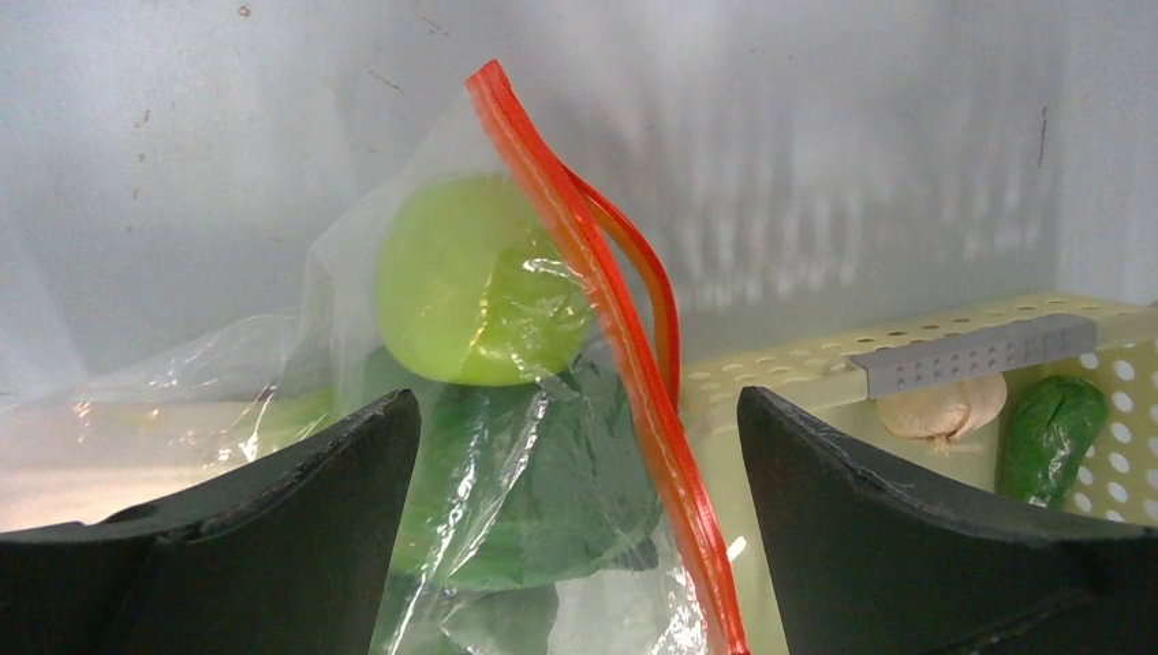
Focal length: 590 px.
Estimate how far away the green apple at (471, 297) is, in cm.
19.0
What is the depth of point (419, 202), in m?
0.189
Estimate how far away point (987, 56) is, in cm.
24.8
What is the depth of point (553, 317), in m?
0.186
